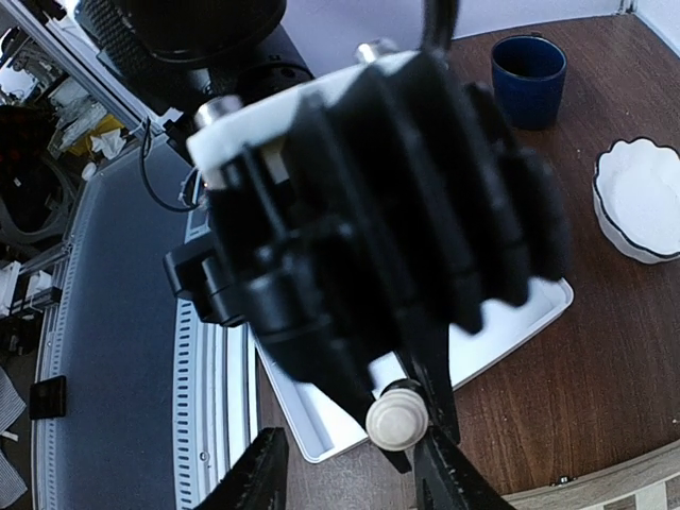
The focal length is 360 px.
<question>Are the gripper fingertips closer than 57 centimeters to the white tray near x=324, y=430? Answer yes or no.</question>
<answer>yes</answer>
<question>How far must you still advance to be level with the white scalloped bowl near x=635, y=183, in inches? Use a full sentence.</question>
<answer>Along where the gripper points, the separation between its tips and the white scalloped bowl near x=635, y=183 is 9.7 inches.</answer>
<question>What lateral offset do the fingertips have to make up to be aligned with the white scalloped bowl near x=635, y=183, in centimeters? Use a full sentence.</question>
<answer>The left/right gap between the gripper fingers and the white scalloped bowl near x=635, y=183 measures 31.7 centimeters to the right.</answer>
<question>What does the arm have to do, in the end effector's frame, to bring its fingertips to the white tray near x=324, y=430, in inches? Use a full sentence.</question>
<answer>Move the gripper 0.9 inches to the left, 7.9 inches down and 6.4 inches forward.</answer>
